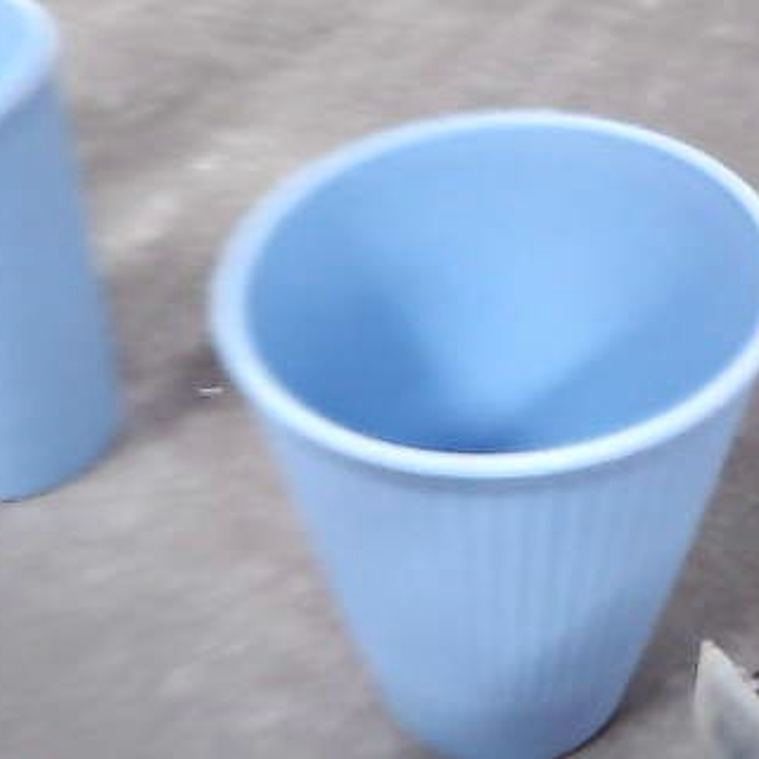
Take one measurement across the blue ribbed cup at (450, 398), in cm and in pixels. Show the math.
Physical span: about 8.1 cm
Edge pixels: (215, 295), (701, 509)
Span in the image = sqrt((701 - 215)^2 + (509 - 295)^2) = 531 px
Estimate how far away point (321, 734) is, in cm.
23.0
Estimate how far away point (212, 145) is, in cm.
38.8
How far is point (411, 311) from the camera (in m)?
0.207
